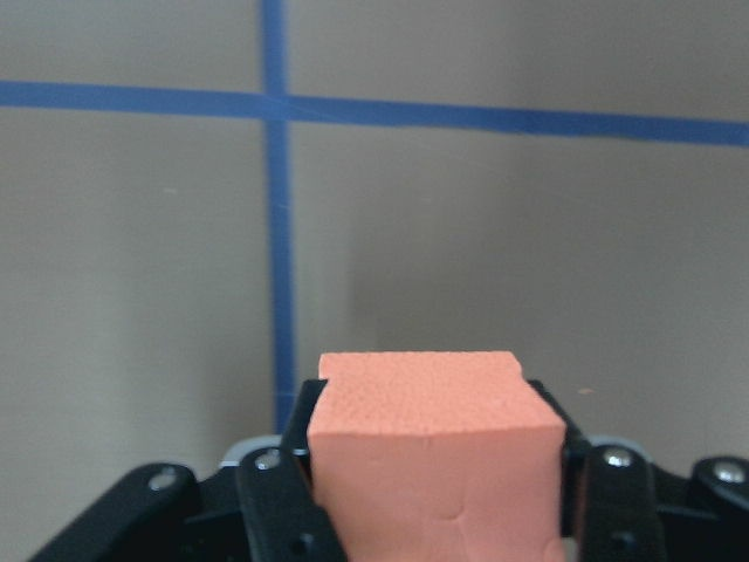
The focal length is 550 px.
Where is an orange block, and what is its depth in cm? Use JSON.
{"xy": [435, 447], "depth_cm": 11.6}
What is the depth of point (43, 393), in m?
0.230
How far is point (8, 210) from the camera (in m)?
0.220
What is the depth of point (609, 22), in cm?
21.9
